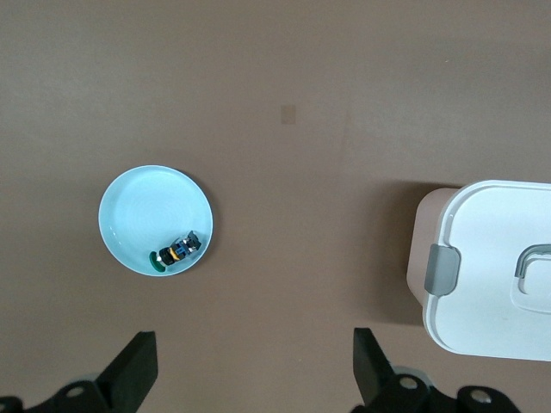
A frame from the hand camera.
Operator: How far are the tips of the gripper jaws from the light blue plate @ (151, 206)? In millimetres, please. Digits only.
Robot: 441
